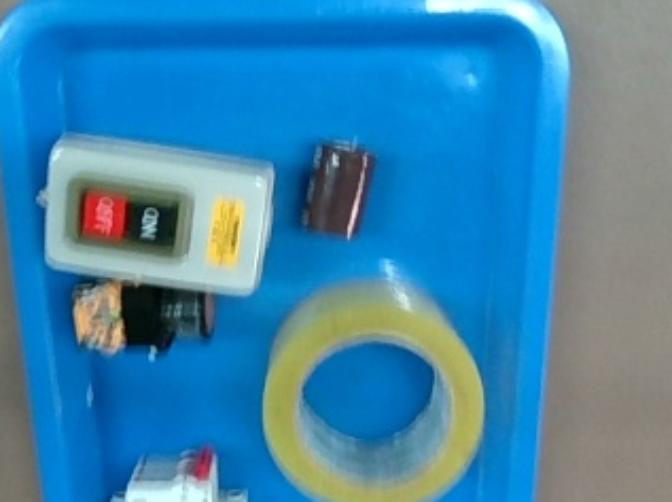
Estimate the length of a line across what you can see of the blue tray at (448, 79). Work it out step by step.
True size ≈ 26.2 cm
Opposite edges: (19, 309), (549, 302)
Apparent size = √((549 − 19)² + (309 − 302)²) = 530 px
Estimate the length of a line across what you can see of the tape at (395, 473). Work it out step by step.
True size ≈ 10.7 cm
Opposite edges: (263, 398), (482, 398)
Apparent size = 482 − 263 = 219 px
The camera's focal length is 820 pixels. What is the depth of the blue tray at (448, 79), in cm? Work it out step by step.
Distance = focal length × true size ÷ apparent size = 820 × 26.2 ÷ 530 = 40.5 cm
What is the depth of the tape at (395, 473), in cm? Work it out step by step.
Distance = focal length × true size ÷ apparent size = 820 × 10.7 ÷ 219 = 40.1 cm
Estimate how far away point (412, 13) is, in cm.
36.6
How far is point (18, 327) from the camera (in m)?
0.44
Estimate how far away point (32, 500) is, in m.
0.47
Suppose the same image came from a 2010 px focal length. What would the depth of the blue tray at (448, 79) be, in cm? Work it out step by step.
Distance = focal length × true size ÷ apparent size = 2010 × 26.2 ÷ 530 = 99.4 cm
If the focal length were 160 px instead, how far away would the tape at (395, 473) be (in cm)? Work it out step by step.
Distance = focal length × true size ÷ apparent size = 160 × 10.7 ÷ 219 = 7.8 cm
